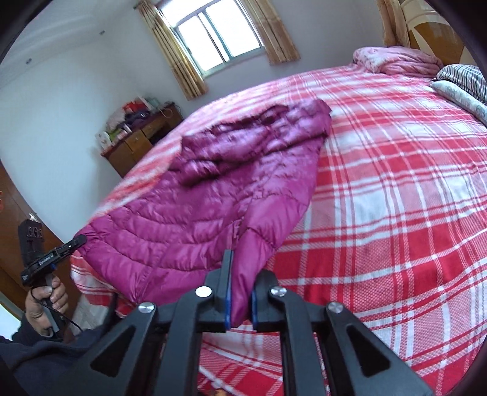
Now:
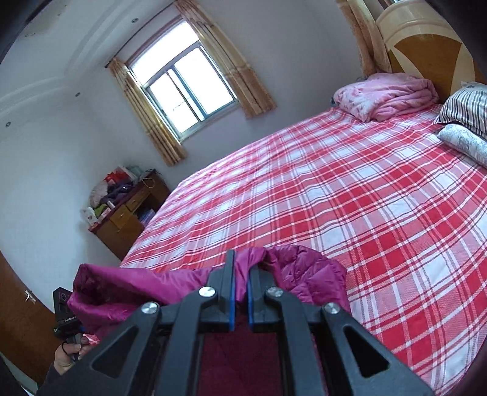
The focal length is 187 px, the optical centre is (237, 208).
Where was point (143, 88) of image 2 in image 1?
[172, 28]
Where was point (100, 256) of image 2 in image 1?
[110, 180]
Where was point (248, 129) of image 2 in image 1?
[270, 74]
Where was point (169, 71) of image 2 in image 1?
[200, 14]
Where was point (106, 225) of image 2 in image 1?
[121, 147]
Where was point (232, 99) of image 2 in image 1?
[258, 46]
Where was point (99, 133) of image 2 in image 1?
[121, 68]
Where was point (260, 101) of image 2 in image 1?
[285, 51]
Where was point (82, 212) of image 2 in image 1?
[97, 136]
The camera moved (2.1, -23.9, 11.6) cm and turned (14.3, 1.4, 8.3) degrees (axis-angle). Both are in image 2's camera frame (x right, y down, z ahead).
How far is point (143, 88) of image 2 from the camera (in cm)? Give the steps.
Match in image 1: (172, 28)
Lens distortion: too large to triangulate
Depth by eye ≈ 193.1 cm
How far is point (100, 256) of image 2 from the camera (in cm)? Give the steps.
Match in image 1: (110, 180)
Lens distortion: too large to triangulate
Depth by eye ≈ 193.8 cm
